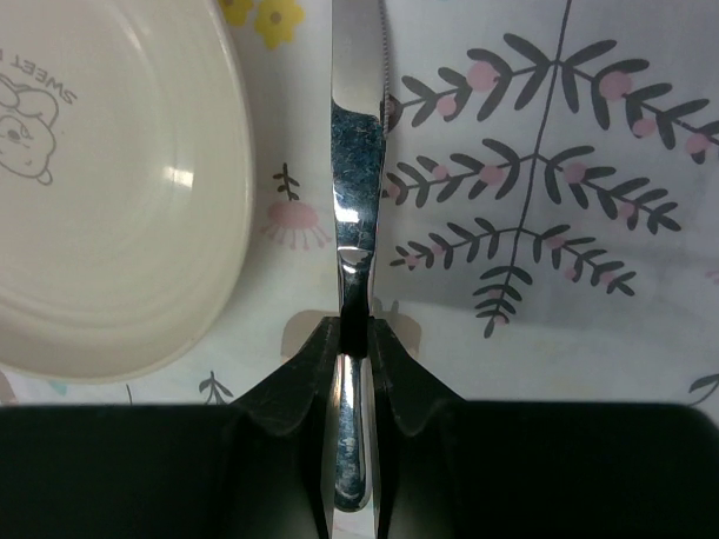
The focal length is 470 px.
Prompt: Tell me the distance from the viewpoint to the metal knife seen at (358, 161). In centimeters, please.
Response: 13.4 cm

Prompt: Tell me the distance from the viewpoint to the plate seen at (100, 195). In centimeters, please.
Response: 16.9 cm

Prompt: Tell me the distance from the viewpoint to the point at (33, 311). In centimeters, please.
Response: 20.4 cm

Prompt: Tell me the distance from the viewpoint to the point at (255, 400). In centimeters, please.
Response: 8.1 cm

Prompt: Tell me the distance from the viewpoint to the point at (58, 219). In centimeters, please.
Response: 17.7 cm

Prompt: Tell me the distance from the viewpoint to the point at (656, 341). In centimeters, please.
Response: 15.4 cm

